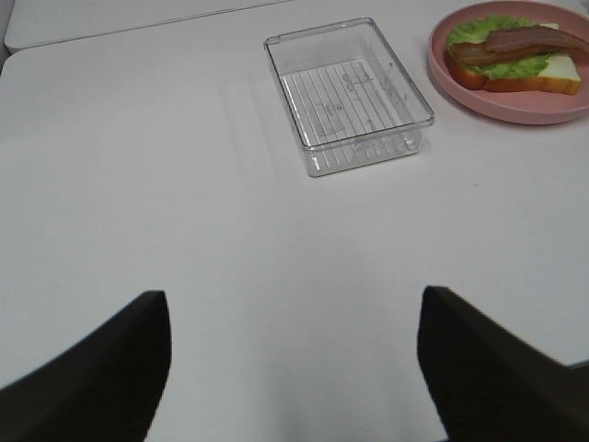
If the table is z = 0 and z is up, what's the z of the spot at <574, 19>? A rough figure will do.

About 3 centimeters

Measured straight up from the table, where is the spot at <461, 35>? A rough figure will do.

About 3 centimeters

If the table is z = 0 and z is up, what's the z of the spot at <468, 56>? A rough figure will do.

About 3 centimeters

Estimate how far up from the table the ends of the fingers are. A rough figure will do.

About 24 centimeters

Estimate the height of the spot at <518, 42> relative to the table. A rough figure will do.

About 4 centimeters

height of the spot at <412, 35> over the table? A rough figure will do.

About 0 centimeters

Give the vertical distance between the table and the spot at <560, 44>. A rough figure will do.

About 4 centimeters

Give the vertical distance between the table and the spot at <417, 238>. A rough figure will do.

About 0 centimeters

